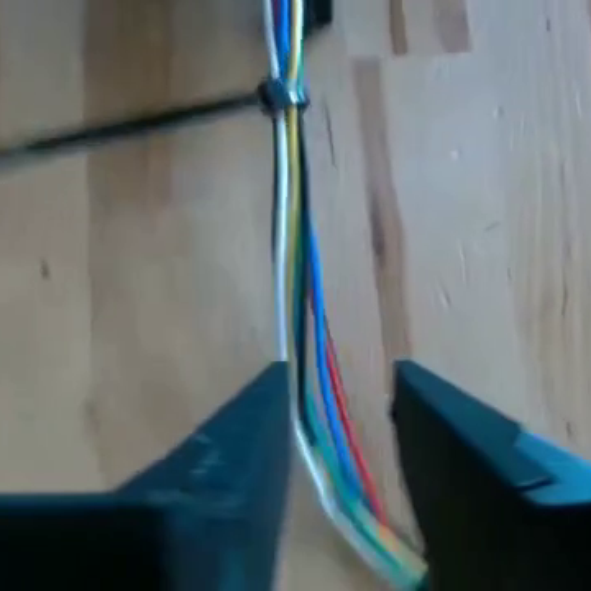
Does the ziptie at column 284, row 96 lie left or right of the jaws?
left

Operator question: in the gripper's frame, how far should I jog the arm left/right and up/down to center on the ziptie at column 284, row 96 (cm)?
left by 1.4, up by 5.6

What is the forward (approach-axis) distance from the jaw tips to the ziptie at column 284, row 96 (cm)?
9.4

